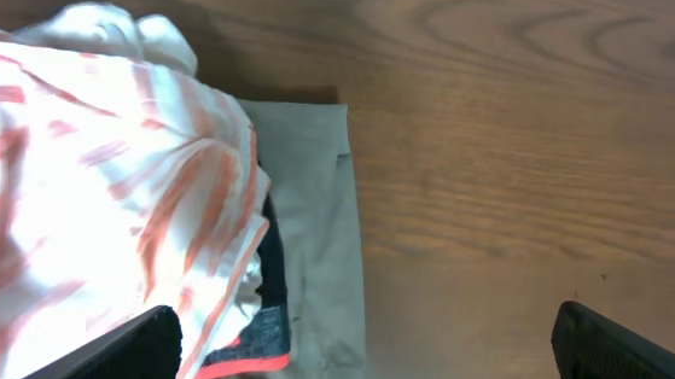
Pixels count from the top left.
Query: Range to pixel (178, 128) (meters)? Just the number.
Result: 0.207
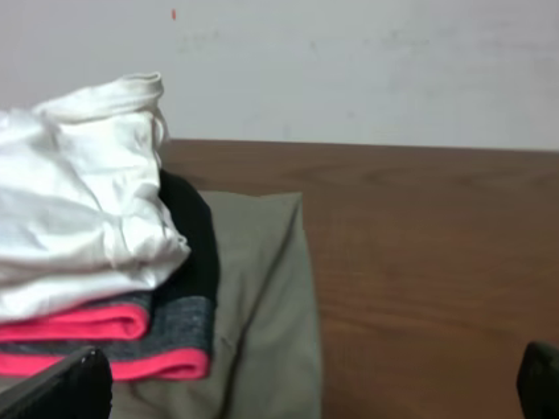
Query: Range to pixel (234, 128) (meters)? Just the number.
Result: 0.620
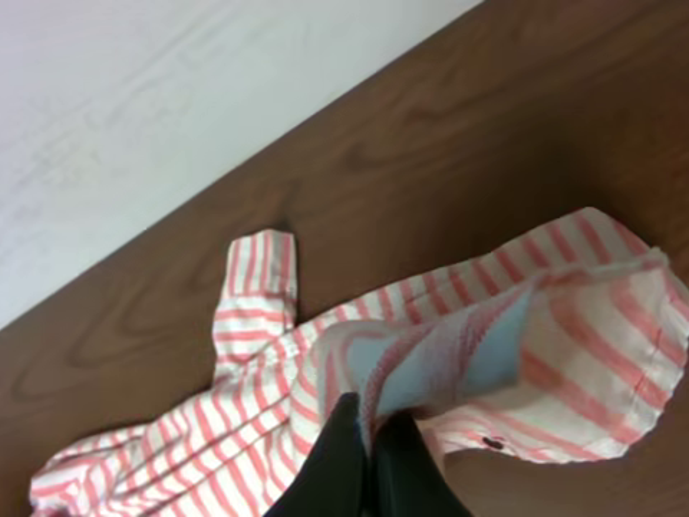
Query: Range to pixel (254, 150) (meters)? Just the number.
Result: 0.535
